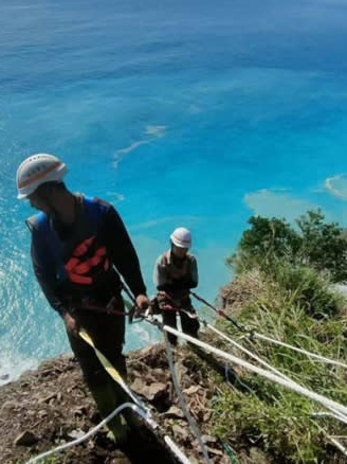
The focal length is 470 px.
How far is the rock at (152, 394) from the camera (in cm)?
421.9
